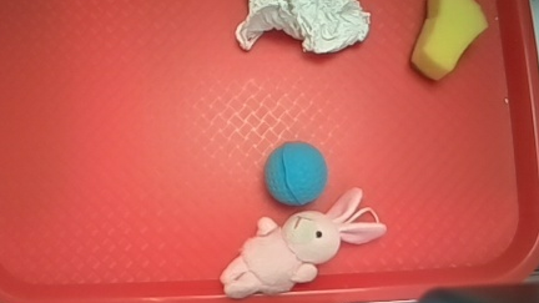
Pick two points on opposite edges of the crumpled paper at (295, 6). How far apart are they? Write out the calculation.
True size ~ 8.2 cm
Edges: (248, 2), (365, 12)
Size in pixels = sqrt((365 - 248)**2 + (12 - 2)**2) = 117 px
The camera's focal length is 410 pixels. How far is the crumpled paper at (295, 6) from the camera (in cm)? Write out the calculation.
Depth = focal length * true size / size in pixels = 410 * 8.2 / 117 = 28.7 cm
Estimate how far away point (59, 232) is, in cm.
27.9
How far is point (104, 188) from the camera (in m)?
0.282
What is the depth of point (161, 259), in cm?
28.0
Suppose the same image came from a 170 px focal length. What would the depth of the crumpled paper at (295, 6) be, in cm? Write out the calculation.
Depth = focal length * true size / size in pixels = 170 * 8.2 / 117 = 11.9 cm
